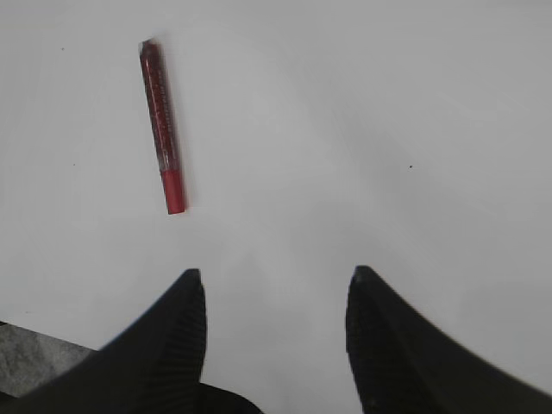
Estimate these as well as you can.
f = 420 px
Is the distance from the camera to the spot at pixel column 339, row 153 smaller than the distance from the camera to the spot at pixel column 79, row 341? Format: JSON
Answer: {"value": true}
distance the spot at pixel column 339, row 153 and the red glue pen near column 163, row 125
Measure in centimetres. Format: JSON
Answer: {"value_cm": 13.0}
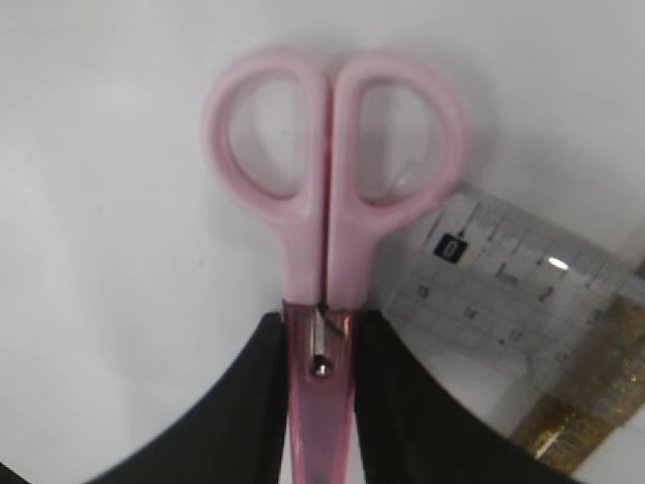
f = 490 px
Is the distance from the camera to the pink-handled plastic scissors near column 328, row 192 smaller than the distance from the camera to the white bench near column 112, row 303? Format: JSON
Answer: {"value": true}
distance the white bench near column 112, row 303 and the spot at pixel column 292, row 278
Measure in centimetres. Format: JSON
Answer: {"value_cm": 5.3}
